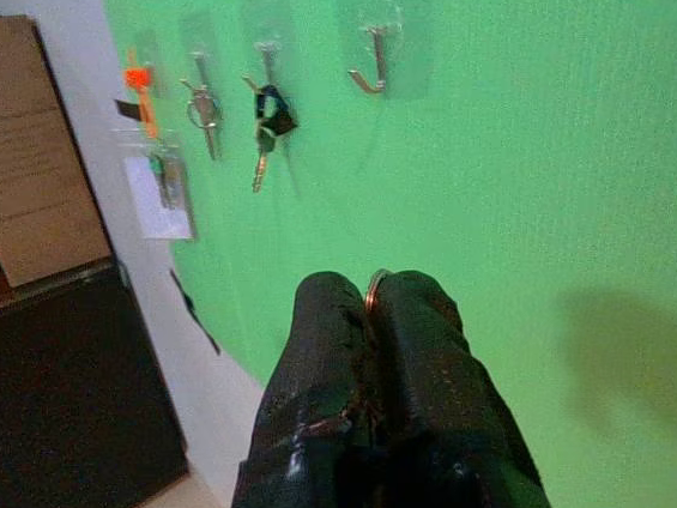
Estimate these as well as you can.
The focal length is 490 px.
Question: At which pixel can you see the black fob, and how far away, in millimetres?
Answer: (270, 114), 262 mm

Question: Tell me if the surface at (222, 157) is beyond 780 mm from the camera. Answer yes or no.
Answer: no

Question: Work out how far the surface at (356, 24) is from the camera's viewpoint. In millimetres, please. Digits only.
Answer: 199

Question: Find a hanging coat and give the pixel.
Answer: no hanging coat in this image

